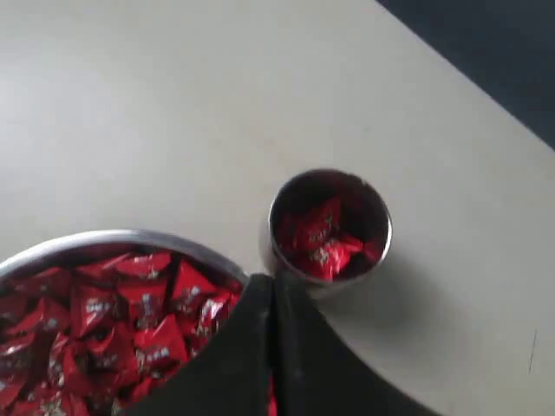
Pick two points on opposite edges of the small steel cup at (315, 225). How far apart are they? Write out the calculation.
Physical size ≈ 6.4 cm
Edges: (273, 201), (381, 262)
Apparent size = √((381 - 273)² + (262 - 201)²) = 124 px
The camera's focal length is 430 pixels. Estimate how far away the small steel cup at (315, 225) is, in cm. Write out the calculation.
Depth = focal length × physical size / apparent size = 430 × 6.4 / 124 = 22.2 cm
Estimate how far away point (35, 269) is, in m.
0.249
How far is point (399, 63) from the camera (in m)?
0.352
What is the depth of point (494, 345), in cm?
28.2
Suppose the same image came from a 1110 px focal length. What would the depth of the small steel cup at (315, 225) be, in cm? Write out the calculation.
Depth = focal length × physical size / apparent size = 1110 × 6.4 / 124 = 57.3 cm
